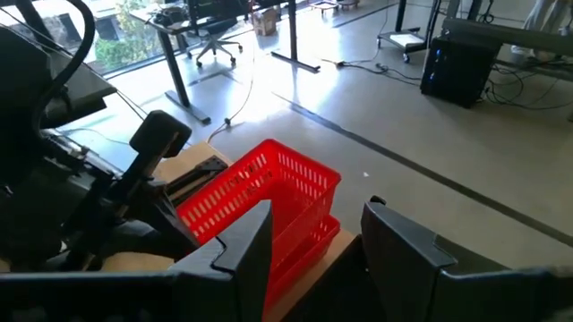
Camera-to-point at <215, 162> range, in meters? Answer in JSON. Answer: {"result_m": 0.75}
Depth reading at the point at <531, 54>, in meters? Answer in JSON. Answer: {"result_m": 2.91}
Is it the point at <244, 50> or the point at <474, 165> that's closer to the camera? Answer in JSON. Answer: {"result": "point at <474, 165>"}
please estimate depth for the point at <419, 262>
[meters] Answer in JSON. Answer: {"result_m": 0.07}
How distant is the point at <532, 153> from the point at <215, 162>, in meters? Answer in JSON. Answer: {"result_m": 2.40}
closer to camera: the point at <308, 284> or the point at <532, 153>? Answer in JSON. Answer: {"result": "point at <308, 284>"}
